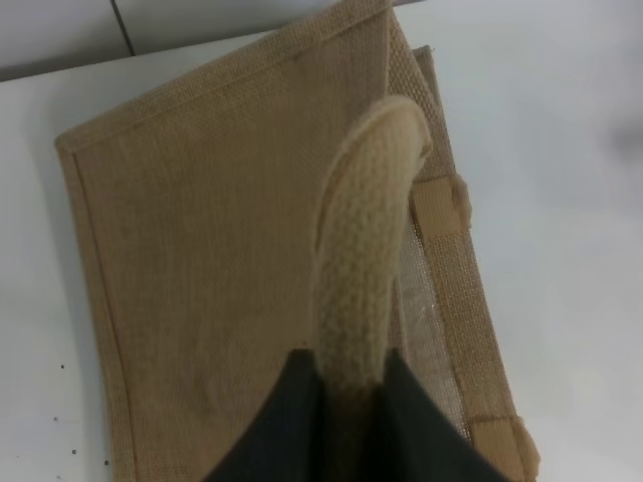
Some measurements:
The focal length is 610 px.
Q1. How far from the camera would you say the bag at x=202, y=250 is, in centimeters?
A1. The bag at x=202, y=250 sits about 40.4 centimetres away.

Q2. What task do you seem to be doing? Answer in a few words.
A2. Handling a brown fabric bag

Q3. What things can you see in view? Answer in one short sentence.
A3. I see a brown woven bag, a long curved tan-to-dark-brown object, dark gripper jaws and a pale surface.

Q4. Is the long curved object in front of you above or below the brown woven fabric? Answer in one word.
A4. Above

